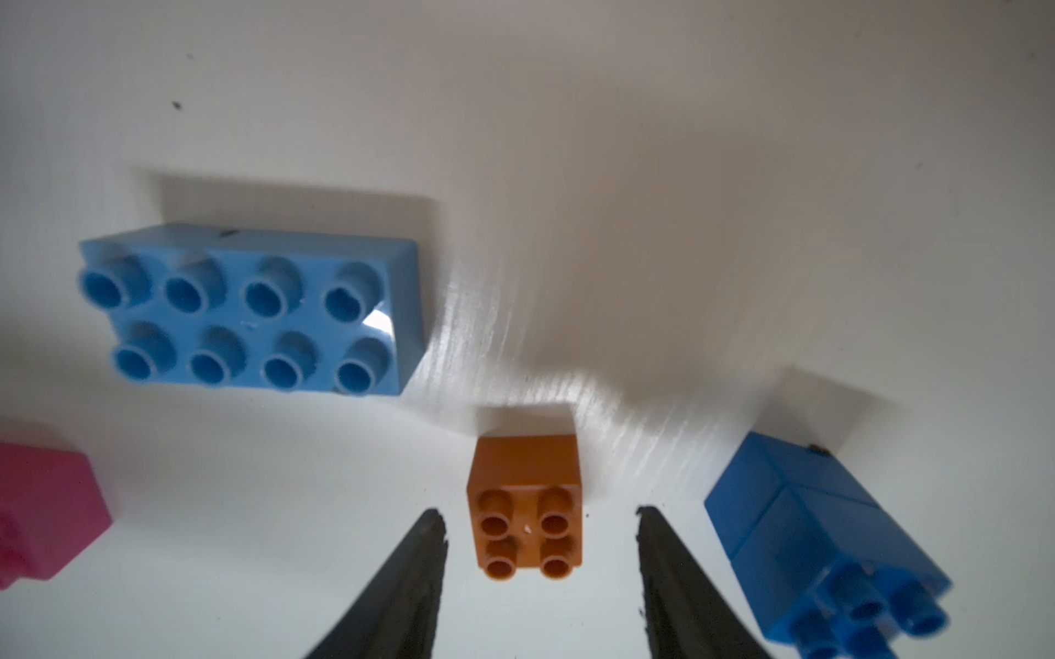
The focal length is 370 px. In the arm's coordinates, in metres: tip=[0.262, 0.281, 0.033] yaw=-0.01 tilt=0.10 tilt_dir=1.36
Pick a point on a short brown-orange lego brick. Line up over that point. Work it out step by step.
Short brown-orange lego brick: at (526, 507)
Spot straight below the gripper: (533, 512)
Error right in the image ≈ -0.002 m
Error up in the image ≈ 0.000 m
Image right, in the arm's axes = (cos(yaw), sin(yaw)) = (cos(-0.01), sin(-0.01)) = (1.000, -0.010)
Image up, in the arm's axes = (-sin(yaw), cos(yaw)) = (0.010, 1.000)
Move = error right × image right + error up × image up = -0.002 × (1.000, -0.010) + 0.000 × (0.010, 1.000) = (-0.002, 0.000) m
New position = tip + move = (0.262, 0.281) + (-0.002, 0.000) = (0.260, 0.281) m
Length of the move = √((-0.002)² + 0.000²) = 0.002 m
Lined up before the move (within 0.02 m)? 0.002 < 0.02, so yes
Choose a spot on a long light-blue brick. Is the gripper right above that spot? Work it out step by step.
Long light-blue brick: at (251, 313)
Spot straight below the gripper: (533, 512)
Error right in the image ≈ -0.063 m
Error up in the image ≈ 0.054 m
Image right, in the arm's axes = (cos(yaw), sin(yaw)) = (cos(-0.01), sin(-0.01)) = (1.000, -0.010)
Image up, in the arm's axes = (-sin(yaw), cos(yaw)) = (0.010, 1.000)
Move = error right × image right + error up × image up = -0.063 × (1.000, -0.010) + 0.054 × (0.010, 1.000) = (-0.062, 0.055) m
New position = tip + move = (0.262, 0.281) + (-0.062, 0.055) = (0.200, 0.336) m
Length of the move = √((-0.062)² + 0.055²) = 0.083 m
Lined up (within 0.02 m)? 0.083 ≥ 0.02, so no
